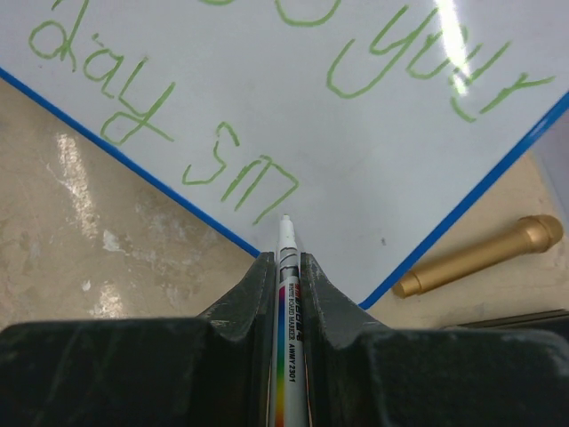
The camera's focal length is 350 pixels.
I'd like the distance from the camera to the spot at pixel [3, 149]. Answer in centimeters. It's 34.9 cm away.
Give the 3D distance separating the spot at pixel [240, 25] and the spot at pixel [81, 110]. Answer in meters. 0.110 m
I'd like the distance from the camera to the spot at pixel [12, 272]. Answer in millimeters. 332 mm, roughly.
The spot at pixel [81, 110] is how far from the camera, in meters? Roughly 0.205 m.
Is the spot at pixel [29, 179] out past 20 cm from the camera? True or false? True
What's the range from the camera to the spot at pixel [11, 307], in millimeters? 327 mm from the camera.
